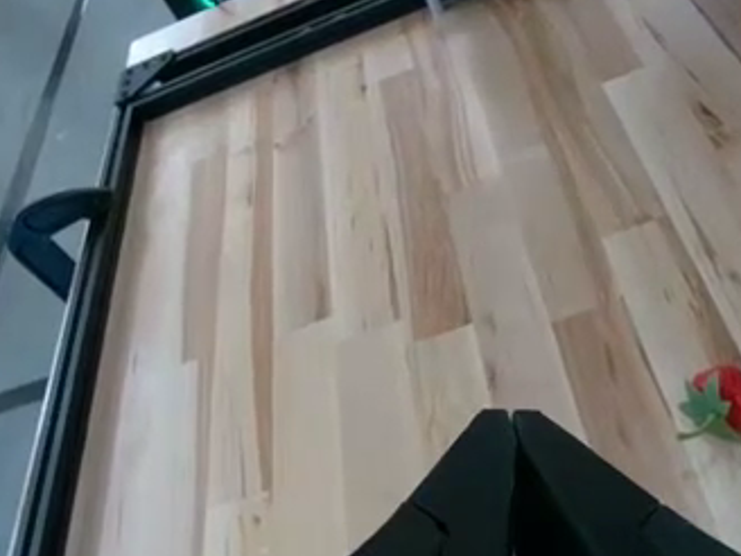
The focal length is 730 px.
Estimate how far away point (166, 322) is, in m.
0.533
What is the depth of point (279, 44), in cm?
69.4
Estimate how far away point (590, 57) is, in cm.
55.7
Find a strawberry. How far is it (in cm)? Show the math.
Position in the image: (724, 392)
Edge pixels: (720, 367), (720, 437)
Span in the image = 437 - 367 = 70 px
Actual span ≈ 3.3 cm
Depth = focal length · actual span / span in the image = 730 · 3.3 / 70 = 34.4 cm
